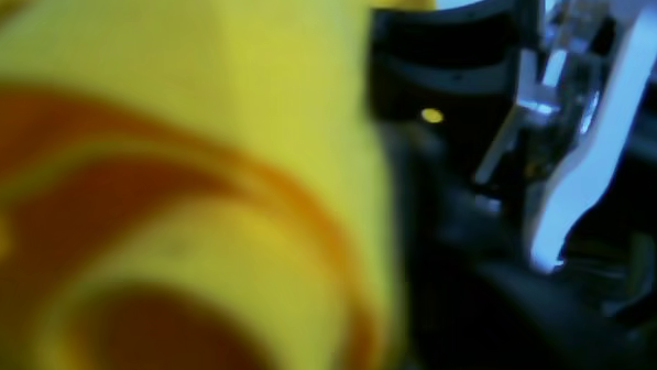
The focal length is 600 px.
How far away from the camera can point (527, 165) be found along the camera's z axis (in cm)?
17.4

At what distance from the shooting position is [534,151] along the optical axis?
172 millimetres

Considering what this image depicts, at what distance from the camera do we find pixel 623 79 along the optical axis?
6.29 inches

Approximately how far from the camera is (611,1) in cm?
15.5

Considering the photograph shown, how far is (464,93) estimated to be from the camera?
0.17 meters
